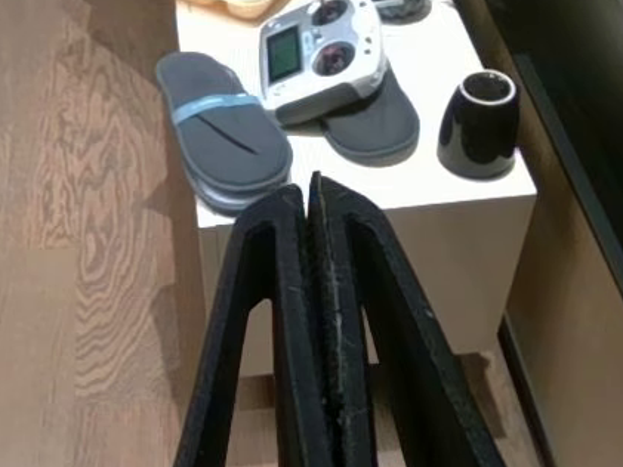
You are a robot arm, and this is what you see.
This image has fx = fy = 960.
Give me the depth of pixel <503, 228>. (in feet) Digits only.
3.9
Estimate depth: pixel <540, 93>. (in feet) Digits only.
4.0
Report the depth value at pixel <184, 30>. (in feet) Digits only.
4.2
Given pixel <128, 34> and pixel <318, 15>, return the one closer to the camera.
pixel <318, 15>
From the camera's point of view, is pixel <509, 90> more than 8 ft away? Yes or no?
no
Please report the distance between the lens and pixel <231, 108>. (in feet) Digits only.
3.7
